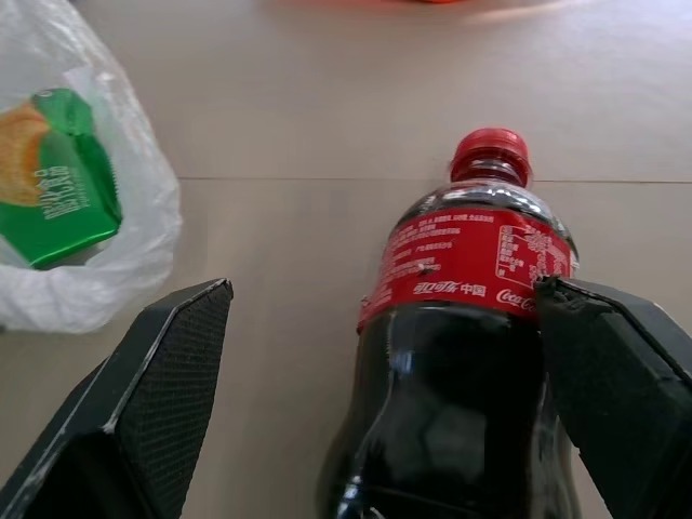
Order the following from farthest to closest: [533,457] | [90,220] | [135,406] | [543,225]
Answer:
1. [90,220]
2. [543,225]
3. [533,457]
4. [135,406]

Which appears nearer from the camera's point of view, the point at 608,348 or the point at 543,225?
the point at 608,348

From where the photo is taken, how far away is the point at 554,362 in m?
0.089

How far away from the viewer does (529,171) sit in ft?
0.495

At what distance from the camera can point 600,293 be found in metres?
0.077

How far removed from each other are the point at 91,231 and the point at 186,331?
11.6cm

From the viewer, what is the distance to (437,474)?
0.262 ft

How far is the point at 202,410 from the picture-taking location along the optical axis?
0.081 m

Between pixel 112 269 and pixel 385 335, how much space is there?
0.323 ft

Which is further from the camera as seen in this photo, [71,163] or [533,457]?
[71,163]

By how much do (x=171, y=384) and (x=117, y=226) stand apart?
12.1 cm

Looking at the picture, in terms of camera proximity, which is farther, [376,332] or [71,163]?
[71,163]

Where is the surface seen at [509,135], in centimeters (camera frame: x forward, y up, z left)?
(15.0, 4.3, -6.0)

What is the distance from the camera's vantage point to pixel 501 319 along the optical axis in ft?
0.309

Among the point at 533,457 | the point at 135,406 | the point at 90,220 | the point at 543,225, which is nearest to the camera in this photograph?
the point at 135,406

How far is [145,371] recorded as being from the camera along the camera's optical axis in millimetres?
61

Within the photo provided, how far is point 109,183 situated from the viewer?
0.578 feet

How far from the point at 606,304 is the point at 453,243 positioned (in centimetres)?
4.4

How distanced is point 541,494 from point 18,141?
0.737ft

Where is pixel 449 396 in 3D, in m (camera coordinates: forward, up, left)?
(0.087, -0.028, -0.022)

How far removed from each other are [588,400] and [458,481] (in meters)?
0.028

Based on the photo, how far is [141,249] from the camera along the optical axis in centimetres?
15.0

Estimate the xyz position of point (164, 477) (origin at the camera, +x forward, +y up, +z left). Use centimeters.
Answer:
(6.5, -3.4, 2.7)
